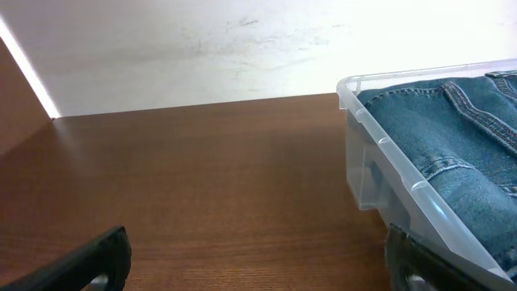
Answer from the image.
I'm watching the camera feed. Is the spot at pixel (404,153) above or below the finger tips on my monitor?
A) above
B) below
A
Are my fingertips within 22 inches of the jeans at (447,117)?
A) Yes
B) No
A
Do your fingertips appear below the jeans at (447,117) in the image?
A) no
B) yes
B
